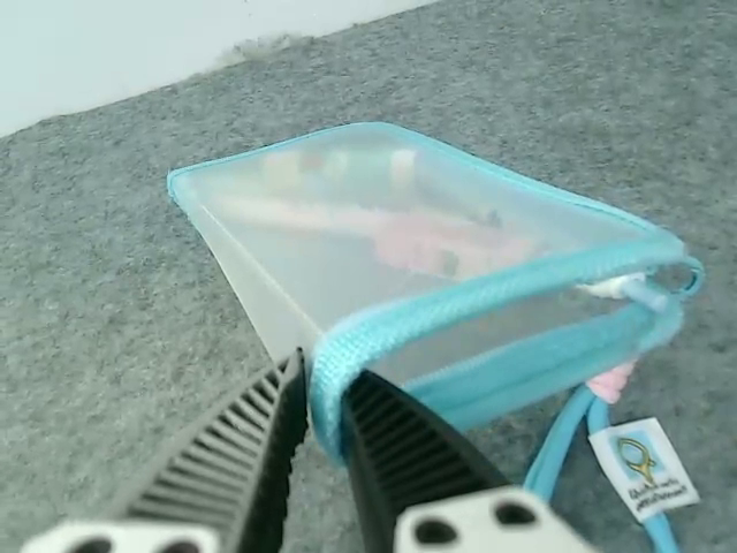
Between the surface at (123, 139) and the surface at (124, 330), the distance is 14 centimetres.
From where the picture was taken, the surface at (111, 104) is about 34 centimetres away.
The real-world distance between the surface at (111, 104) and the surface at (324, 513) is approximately 30 centimetres.
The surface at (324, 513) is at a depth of 17 centimetres.
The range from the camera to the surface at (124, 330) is 23 centimetres.
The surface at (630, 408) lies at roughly 18 centimetres from the camera.
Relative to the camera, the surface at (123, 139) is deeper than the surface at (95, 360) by 9 centimetres.
